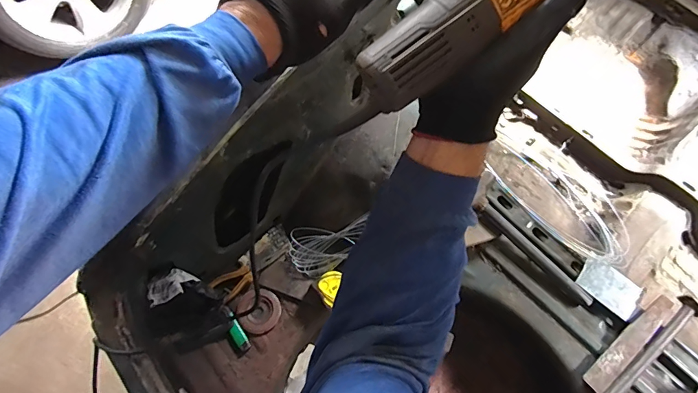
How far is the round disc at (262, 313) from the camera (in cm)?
79.6
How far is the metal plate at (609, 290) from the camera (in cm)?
83.1
